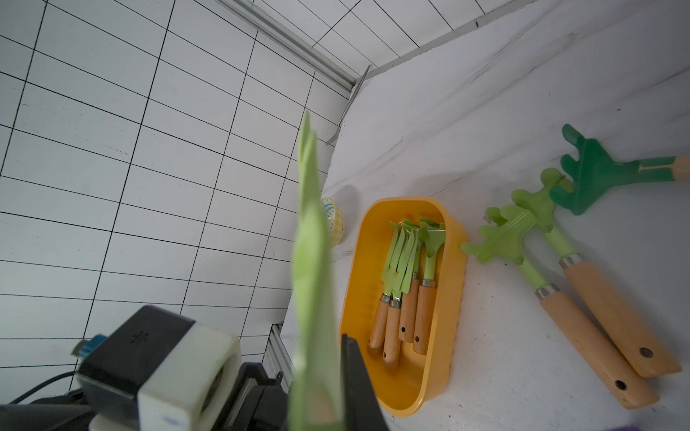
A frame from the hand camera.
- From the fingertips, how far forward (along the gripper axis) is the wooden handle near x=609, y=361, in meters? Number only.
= 0.060
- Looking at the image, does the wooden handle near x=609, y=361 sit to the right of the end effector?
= yep
